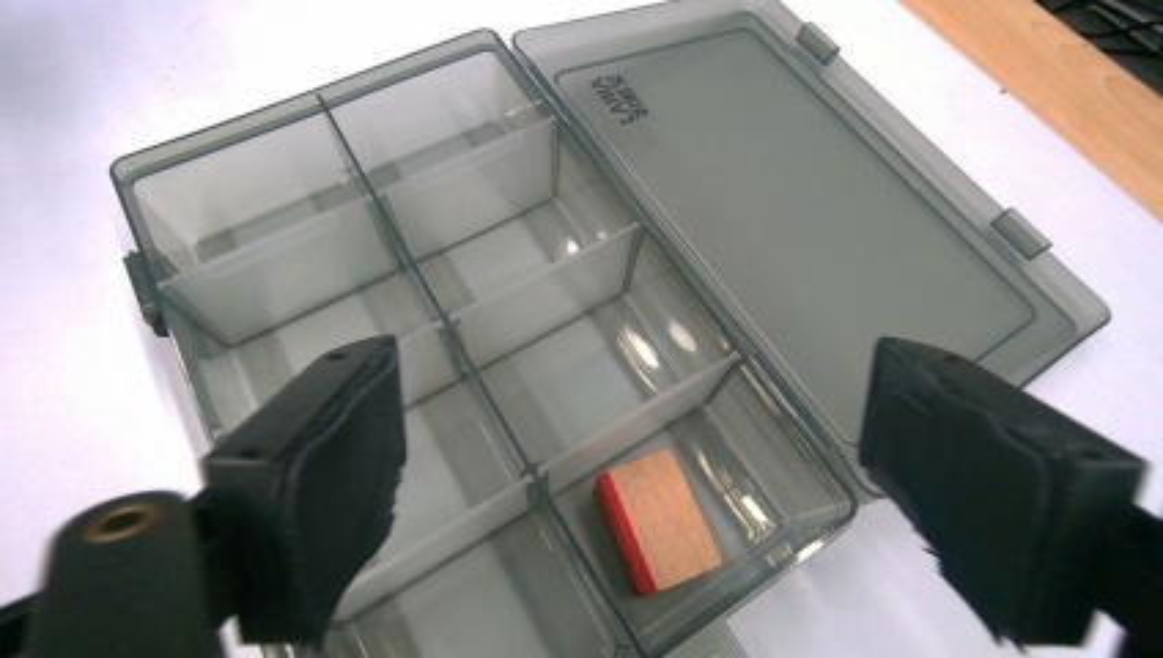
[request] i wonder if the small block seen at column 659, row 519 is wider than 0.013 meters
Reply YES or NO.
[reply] YES
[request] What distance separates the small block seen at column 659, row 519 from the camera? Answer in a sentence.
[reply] The scene depth at the small block seen at column 659, row 519 is 0.165 meters.
